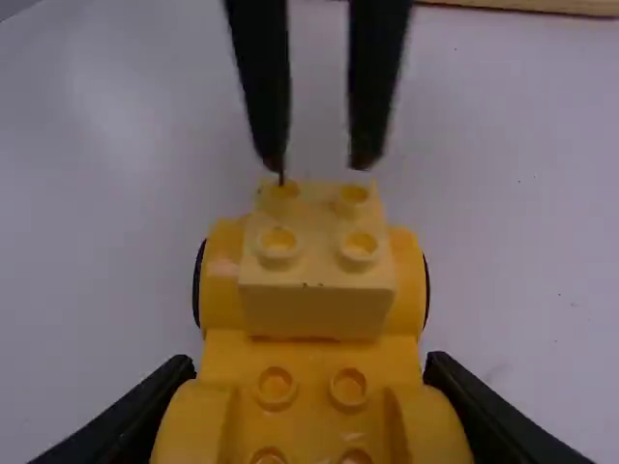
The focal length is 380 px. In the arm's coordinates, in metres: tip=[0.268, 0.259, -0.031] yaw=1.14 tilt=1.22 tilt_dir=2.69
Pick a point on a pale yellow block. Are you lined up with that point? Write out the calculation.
Pale yellow block: at (317, 308)
Spot straight below the gripper: (313, 375)
Gap right in the image ≈ 0.000 m
Gap up in the image ≈ 0.005 m
Image right, in the arm's axes = (cos(yaw), sin(yaw)) = (cos(1.14), sin(1.14)) = (0.418, 0.909)
Image up, in the arm's axes = (-sin(yaw), cos(yaw)) = (-0.909, 0.418)
Move = gap right × image right + gap up × image up = 0.000 × (0.418, 0.909) + 0.005 × (-0.909, 0.418) = (-0.005, 0.002) m
Target = tip + move = (0.268, 0.259) + (-0.005, 0.002) = (0.263, 0.261) m
Length of the move = √((-0.005)² + 0.002²) = 0.005 m
Lined up (within 0.02 m)? 0.005 < 0.02, so yes
